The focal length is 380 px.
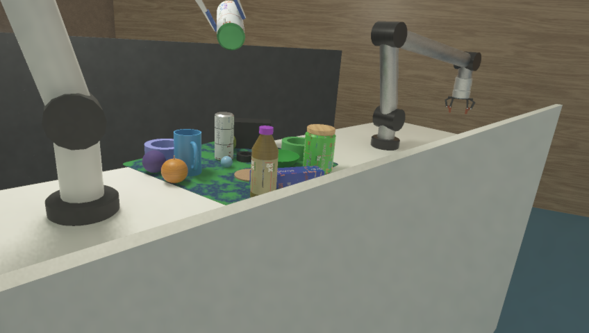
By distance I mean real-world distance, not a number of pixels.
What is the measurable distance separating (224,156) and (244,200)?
27.89 inches

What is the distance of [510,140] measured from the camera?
1011 mm

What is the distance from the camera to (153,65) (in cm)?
132.6

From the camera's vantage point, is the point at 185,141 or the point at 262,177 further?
the point at 185,141

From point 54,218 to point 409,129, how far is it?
1.42 meters

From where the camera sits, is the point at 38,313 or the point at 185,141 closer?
the point at 38,313

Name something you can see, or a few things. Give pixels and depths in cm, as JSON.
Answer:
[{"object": "jar", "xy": [319, 147], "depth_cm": 101.0}, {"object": "can", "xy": [230, 26], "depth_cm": 70.6}, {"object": "mug", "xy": [189, 149], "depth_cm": 93.5}]

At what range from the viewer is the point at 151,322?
0.32m

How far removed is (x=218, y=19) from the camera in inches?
29.42

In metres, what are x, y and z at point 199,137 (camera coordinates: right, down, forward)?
(-0.235, -0.073, 0.947)

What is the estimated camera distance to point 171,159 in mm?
897

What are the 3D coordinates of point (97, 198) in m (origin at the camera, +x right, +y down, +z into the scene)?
(-0.370, 0.061, 0.717)

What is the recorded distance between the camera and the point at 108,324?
295 millimetres

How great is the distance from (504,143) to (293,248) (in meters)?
0.78

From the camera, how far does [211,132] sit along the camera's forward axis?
1.58m

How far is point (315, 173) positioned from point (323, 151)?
91 millimetres

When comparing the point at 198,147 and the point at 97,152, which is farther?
the point at 198,147

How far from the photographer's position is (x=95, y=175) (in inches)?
27.67
